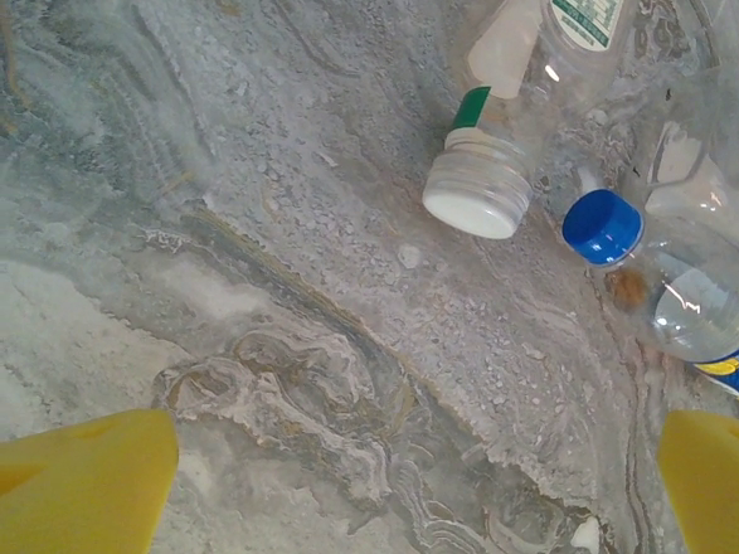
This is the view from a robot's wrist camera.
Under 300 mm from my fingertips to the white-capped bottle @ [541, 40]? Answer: Yes.
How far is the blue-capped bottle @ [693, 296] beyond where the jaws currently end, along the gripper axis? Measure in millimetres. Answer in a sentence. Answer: Moving straight along its axis, the tool tip reaches the level of the blue-capped bottle @ [693, 296] after 124 mm.
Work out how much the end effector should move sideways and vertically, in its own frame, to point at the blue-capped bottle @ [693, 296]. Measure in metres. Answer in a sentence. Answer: The gripper should go 0.126 m to the right and 0.042 m down.
